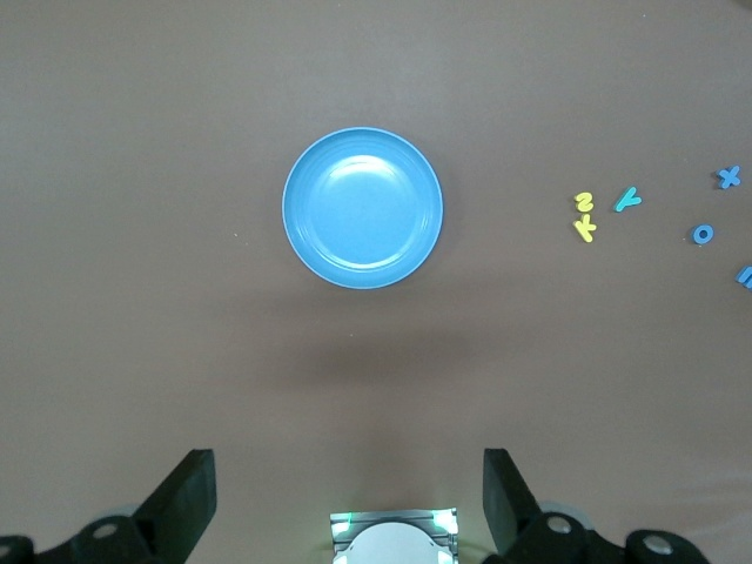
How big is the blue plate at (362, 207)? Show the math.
Physical size ~ 19.8 cm
Edge pixels: (363, 127), (363, 288)
Size in pixels = 288 - 127 = 161 px
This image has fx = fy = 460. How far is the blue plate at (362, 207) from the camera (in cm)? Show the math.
Distance from the camera = focal length * physical size / size in pixels = 460 * 19.8 / 161 = 56.6 cm
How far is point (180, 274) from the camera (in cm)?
60.7
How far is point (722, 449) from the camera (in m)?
0.666
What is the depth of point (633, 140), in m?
0.563
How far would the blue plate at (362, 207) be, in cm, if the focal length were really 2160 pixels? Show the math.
Distance from the camera = focal length * physical size / size in pixels = 2160 * 19.8 / 161 = 265.6 cm
